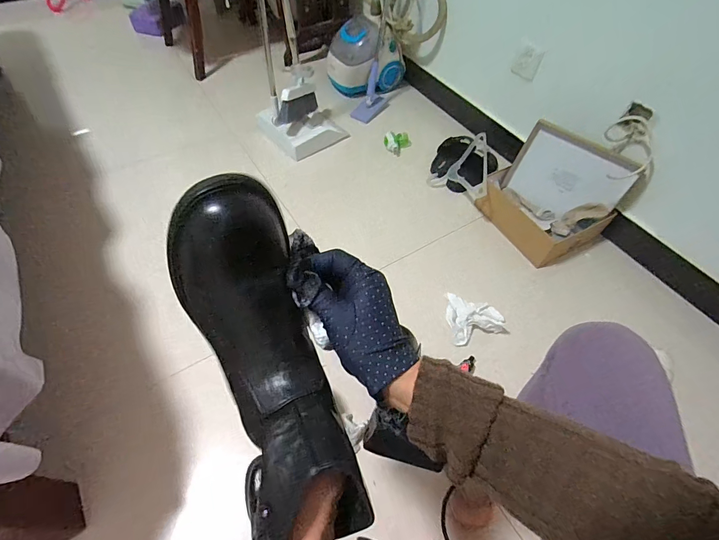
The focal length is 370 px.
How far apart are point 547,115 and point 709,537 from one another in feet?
4.034

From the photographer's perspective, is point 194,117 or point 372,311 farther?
point 194,117

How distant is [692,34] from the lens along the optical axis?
2.413 feet

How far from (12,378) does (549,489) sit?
2.225 feet

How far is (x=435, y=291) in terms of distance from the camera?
1056mm

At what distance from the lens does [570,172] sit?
1145mm

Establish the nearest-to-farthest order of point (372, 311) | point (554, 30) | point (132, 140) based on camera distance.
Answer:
point (372, 311)
point (554, 30)
point (132, 140)

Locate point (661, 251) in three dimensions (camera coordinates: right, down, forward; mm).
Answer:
(896, -54, 1095)

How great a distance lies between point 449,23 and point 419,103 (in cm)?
29.9

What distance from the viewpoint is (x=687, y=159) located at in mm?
898

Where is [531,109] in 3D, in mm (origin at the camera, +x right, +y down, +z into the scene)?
(567, -529, 1221)

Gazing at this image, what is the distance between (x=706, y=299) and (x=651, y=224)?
25.2 cm

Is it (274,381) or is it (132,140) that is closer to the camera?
(274,381)

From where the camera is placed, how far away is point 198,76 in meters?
1.615

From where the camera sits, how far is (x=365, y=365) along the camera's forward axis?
0.290 meters

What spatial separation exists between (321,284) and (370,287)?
0.134 feet

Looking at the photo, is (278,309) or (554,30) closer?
(278,309)

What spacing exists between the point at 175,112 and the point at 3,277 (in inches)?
51.04

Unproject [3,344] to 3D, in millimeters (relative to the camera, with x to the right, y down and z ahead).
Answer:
(-533, 111, 552)

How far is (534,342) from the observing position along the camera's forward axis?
36.10 inches

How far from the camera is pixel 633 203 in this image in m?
1.125

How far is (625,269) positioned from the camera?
1170mm

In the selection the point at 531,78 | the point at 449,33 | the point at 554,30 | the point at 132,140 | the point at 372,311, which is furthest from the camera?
the point at 132,140
